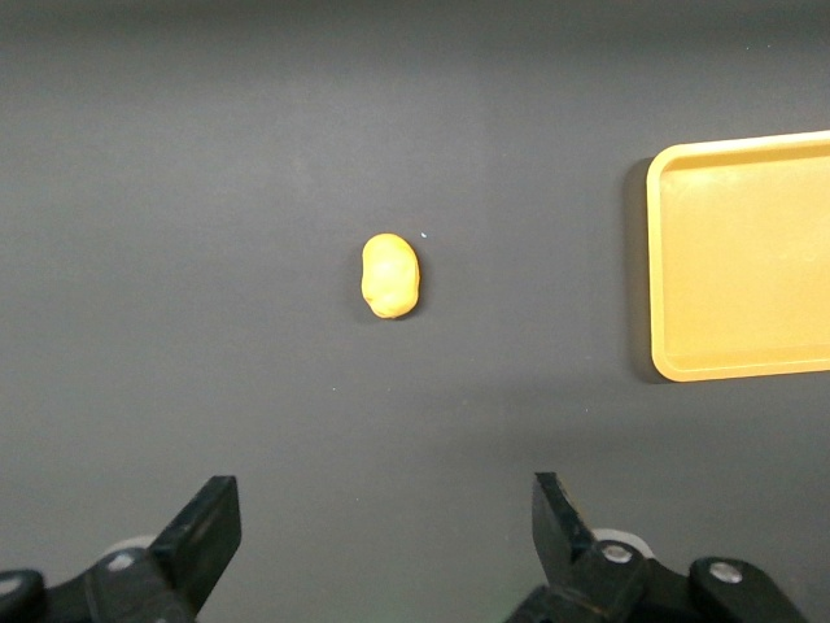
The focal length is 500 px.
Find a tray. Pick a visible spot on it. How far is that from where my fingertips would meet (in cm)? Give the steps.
Where the fingertips would meet: at (387, 507), depth ≈ 16.4 cm
Tray: at (739, 208), depth ≈ 57.0 cm
Ahead = object depth − fingertip depth = 57.0 − 16.4 = 40.6 cm
Right of the fingertips ≈ 37.7 cm
Down from the fingertips ≈ -18.7 cm
Straight-line distance = √(ahead² + right² + down²) = √(40.6² + 37.7² + (-18.7)²) = 58.5 cm
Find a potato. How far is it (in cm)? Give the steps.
Position in the image: (391, 260)
Edges: (391, 234), (391, 317)
Size in the image = 317 − 234 = 83 px
True size ≈ 9.3 cm
Depth = focal length × true size / size in the image = 500 × 9.3 / 83 = 56.0 cm
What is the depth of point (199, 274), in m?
0.601
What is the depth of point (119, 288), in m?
0.606
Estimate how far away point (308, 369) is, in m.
0.613
